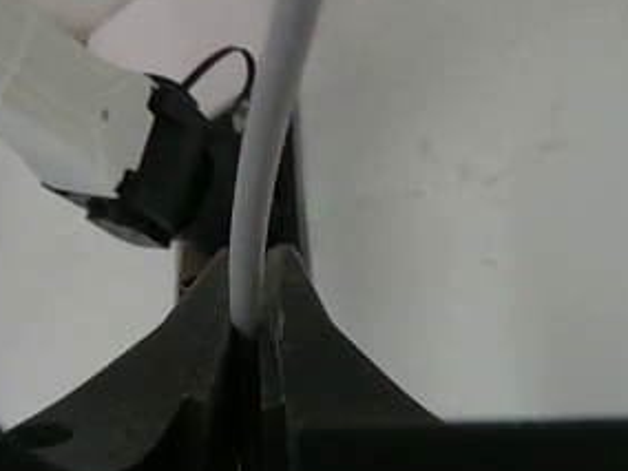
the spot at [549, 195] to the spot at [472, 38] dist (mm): 117
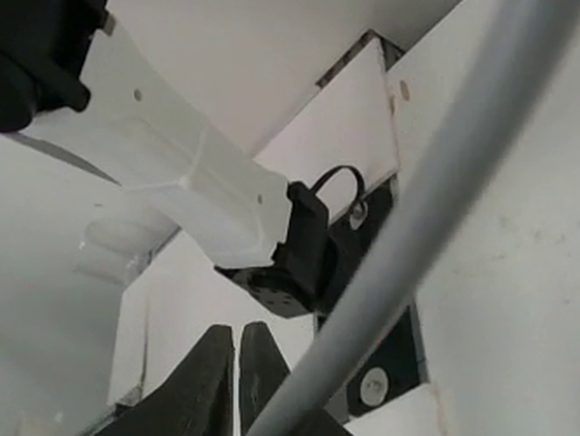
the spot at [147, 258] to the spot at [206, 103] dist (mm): 355
